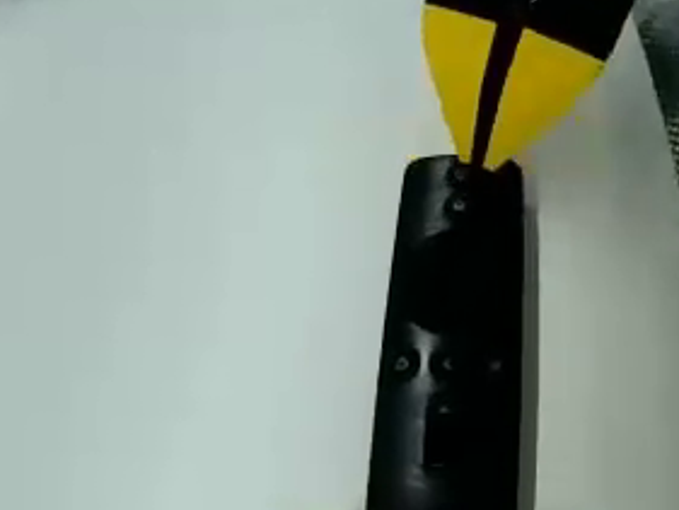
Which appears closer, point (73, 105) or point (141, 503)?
point (141, 503)

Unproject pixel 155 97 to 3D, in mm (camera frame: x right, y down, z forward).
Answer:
(-88, -72, 221)

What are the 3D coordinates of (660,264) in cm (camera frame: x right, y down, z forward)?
(10.1, 0.2, 14.0)

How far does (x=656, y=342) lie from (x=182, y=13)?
0.27m

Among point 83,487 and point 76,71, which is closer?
point 83,487

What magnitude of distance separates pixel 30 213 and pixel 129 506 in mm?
140

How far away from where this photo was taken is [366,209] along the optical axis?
0.17 metres

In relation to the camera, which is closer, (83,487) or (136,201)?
(83,487)

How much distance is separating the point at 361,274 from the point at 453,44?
74mm

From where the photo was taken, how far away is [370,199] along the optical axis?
17.1cm

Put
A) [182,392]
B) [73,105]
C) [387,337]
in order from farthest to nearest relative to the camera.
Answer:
1. [73,105]
2. [182,392]
3. [387,337]

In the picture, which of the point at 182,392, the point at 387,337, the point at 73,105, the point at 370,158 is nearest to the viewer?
the point at 387,337

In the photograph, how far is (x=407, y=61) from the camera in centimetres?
20.0

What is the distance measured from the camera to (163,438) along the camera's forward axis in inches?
5.79

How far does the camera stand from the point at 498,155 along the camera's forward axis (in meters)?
0.13

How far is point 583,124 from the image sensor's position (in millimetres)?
171

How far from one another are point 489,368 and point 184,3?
10.08 inches

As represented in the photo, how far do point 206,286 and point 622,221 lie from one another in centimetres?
14.0

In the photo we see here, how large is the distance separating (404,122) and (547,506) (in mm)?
138

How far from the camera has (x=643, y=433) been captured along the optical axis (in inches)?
4.66

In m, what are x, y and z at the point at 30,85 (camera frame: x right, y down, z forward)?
(-0.196, -0.103, 0.262)

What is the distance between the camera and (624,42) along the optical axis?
7.43 inches

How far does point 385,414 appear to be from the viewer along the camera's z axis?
0.12 meters
